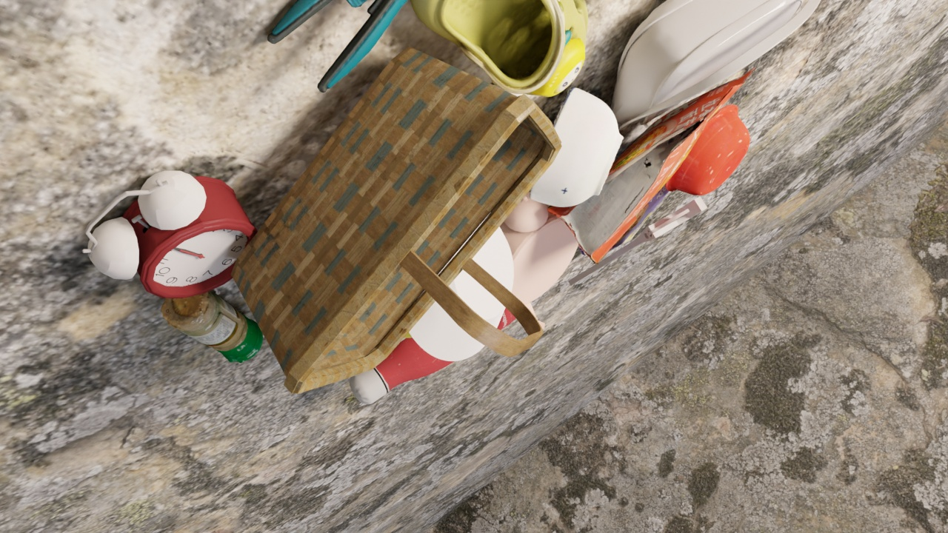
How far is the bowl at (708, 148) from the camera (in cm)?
85.0
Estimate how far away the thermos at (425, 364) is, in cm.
86.6
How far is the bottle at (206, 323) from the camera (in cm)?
58.0
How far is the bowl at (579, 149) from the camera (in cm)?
64.9
